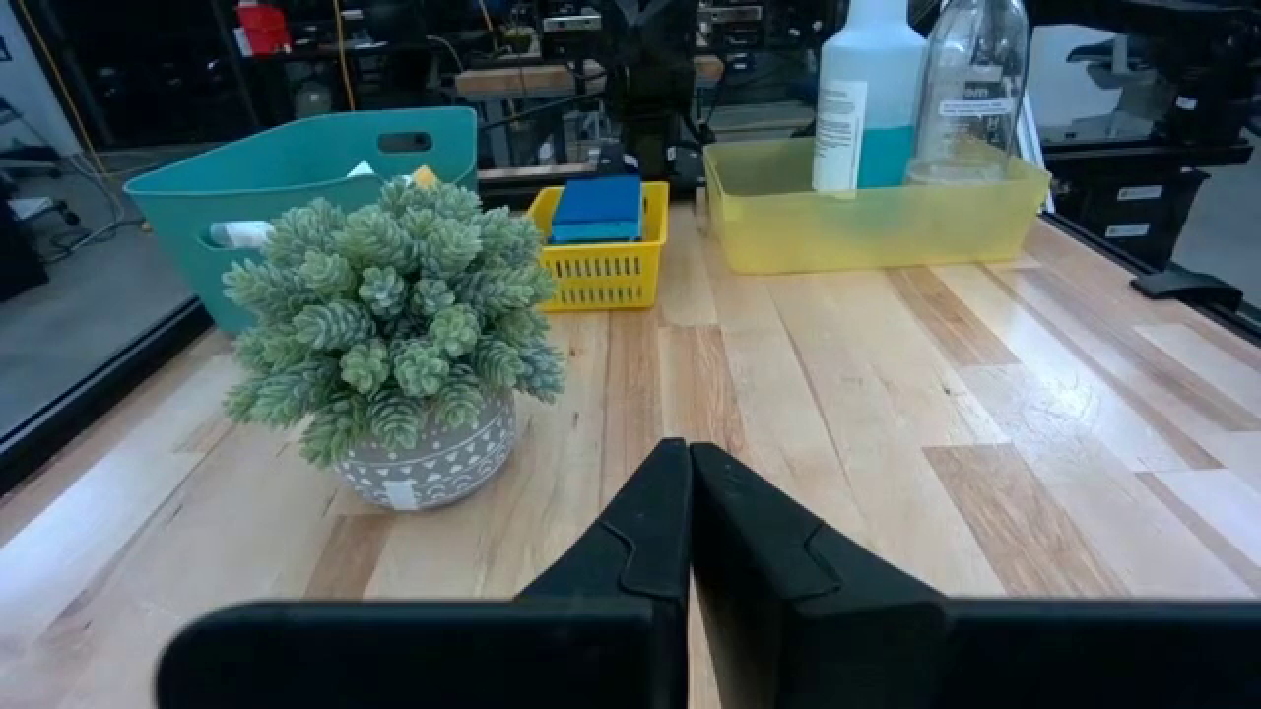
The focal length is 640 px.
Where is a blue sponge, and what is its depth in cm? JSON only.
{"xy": [597, 215], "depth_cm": 47.4}
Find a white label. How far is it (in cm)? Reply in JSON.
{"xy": [842, 95], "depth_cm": 53.7}
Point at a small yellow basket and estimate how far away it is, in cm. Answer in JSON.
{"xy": [605, 272], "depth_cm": 45.9}
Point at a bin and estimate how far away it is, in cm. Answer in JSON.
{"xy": [347, 136], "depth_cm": 63.3}
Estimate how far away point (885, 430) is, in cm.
33.9
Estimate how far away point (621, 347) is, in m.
0.43
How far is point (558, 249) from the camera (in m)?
0.45
